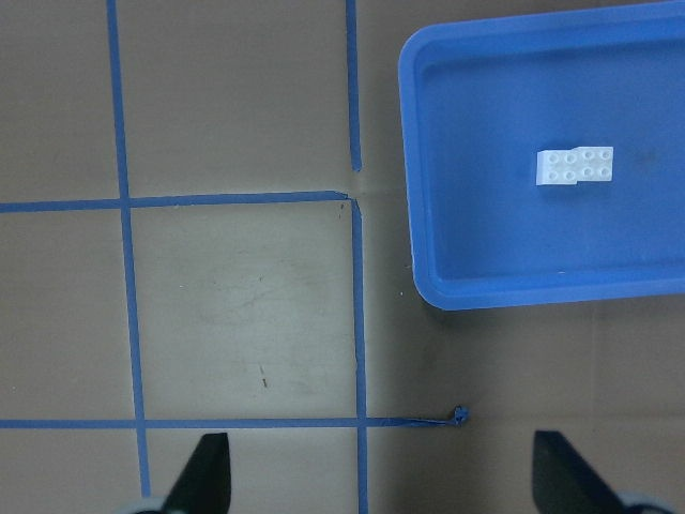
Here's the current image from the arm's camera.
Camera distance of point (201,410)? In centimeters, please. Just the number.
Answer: 53.5
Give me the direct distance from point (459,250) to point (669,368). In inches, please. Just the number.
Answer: 9.7
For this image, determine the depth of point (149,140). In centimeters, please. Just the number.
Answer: 50.8
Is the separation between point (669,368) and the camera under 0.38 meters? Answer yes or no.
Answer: no
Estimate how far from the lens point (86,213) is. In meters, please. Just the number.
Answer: 0.520
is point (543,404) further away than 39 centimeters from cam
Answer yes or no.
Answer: yes
